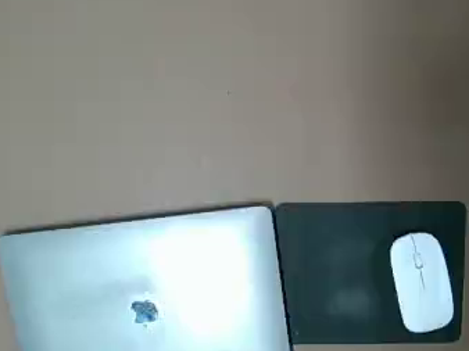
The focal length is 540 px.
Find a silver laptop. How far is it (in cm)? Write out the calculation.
Pixel: (169, 300)
Endpoints: (16, 325), (282, 295)
Span in the image = sqrt((282 - 16)**2 + (325 - 295)**2) = 268 px
True span ~ 30.2 cm
Distance = focal length * true span / span in the image = 540 * 30.2 / 268 = 60.9 cm
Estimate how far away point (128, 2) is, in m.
0.549
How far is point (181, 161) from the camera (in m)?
0.577
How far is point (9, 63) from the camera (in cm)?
56.0
